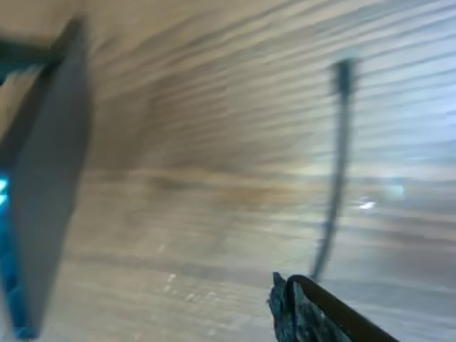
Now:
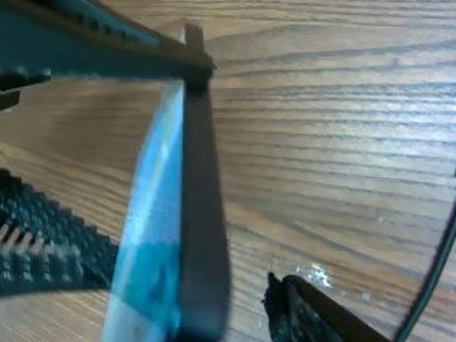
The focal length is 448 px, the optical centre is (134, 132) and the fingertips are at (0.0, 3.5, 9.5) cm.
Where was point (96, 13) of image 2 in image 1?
out of view
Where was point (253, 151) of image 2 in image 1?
[194, 122]
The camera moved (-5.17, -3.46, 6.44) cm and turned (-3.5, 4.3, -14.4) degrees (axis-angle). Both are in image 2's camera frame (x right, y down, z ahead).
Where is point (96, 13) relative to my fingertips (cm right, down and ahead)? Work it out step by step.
In image 1: out of view, so can't triangulate
Depth ≈ 13.6 cm
Right of the camera = (x − centre x) × depth ÷ focal length = (96 − 134) × 13.6 ÷ 448 = -1.2 cm
Down from the camera = (y − centre y) × depth ÷ focal length = (13 − 132) × 13.6 ÷ 448 = -3.6 cm
From the fingertips = (right, down, depth) − fingertips = (-1.2, -3.6, 13.6) − (0.0, 3.5, 9.5) = (-1.2, -7.1, 4.1) cm
Between the fingers? no
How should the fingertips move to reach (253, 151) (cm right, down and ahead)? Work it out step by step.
In image 1: (194, 122)
Lens distortion: small
Without the rotation = (194, 122) rotated by (3.5, -4.3, 14.4) degrees = (164, 106)
Parallax in x = 164 − 253 = -89 px
Pixels from centre = 164 − 134 = 30 px
Depth = (focal length × move right − pixels from centre × move ahead) ÷ parallax = (448 × (-5.17) − 30 × 6.44) ÷ (-89) = (-2316.16 − 193.2) ÷ (-89) = -2509.36 ÷ (-89) = 28.2 cm
Right of the camera = (x − centre x) × depth ÷ focal length = (253 − 134) × 28.2 ÷ 448 = 7.5 cm
Down from the camera = (y − centre y) × depth ÷ focal length = (151 − 132) × 28.2 ÷ 448 = 1.2 cm
From the fingertips = (right, down, depth) − fingertips = (7.5, 1.2, 28.2) − (0.0, 3.5, 9.5) = (7.5, -2.3, 18.7) cm
Between the fingers? no
